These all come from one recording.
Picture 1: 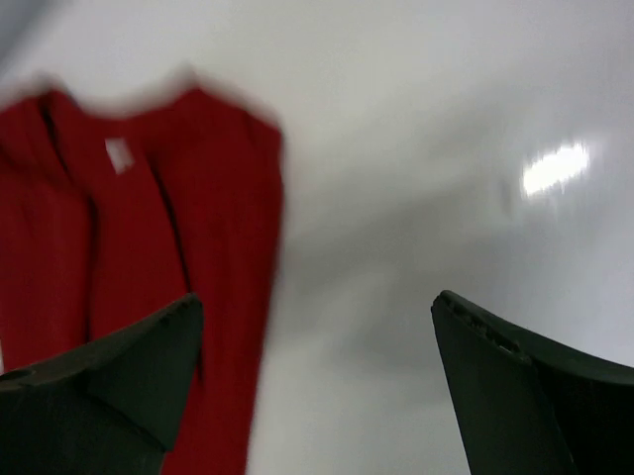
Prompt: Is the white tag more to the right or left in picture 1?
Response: left

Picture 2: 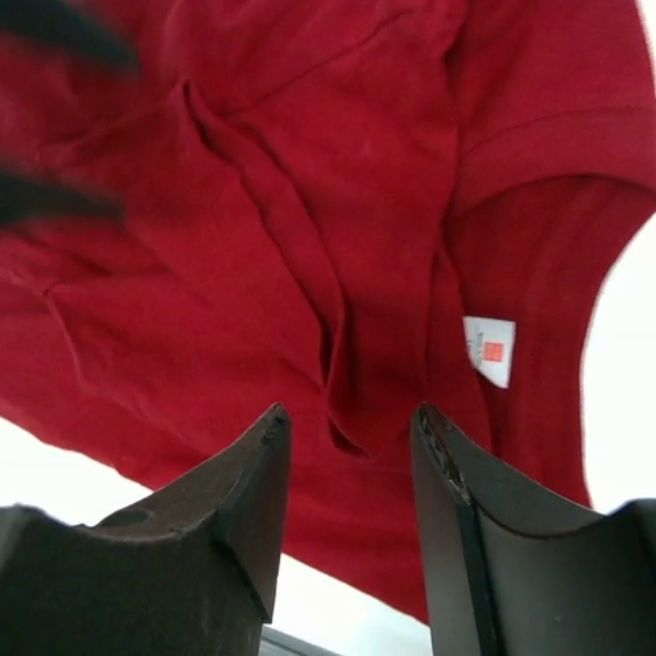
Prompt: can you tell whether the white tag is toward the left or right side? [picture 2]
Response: right

